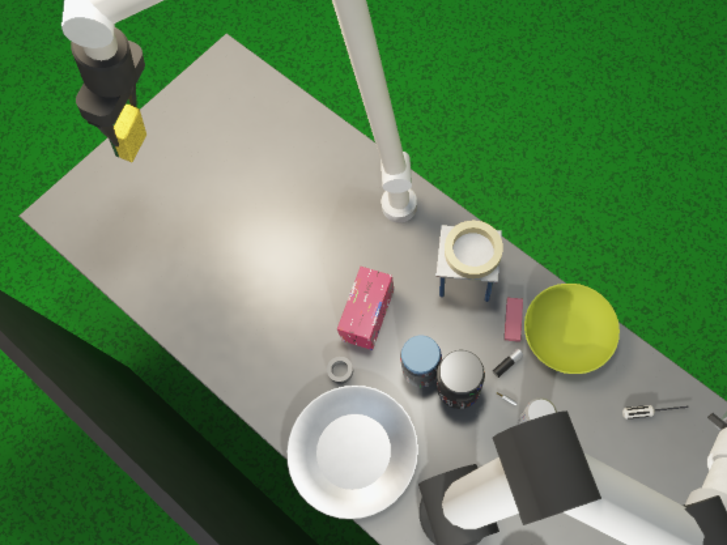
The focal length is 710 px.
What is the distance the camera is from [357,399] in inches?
52.39

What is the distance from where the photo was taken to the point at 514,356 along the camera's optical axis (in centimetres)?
132.8

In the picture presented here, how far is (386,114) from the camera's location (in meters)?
1.136

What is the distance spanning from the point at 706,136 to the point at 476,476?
2.003m

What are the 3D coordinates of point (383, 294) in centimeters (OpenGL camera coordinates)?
(3.9, -4.2, -133.2)

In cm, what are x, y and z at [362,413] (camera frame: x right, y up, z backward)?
(0.0, -26.3, -132.9)

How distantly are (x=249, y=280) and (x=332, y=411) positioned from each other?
1.050ft

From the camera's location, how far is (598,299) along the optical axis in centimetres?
134.3

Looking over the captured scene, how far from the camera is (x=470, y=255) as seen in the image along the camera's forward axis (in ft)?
4.230

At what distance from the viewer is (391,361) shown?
136.5cm

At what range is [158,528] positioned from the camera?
2.144 m

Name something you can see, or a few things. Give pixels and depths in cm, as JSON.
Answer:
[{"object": "screwdriver", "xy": [643, 411], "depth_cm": 126.6}, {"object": "plate", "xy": [352, 452], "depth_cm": 130.5}, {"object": "jar", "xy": [460, 379], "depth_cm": 120.9}]

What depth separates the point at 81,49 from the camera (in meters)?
0.953

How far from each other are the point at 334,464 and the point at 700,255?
1.591 m

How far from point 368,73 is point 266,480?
1482 mm
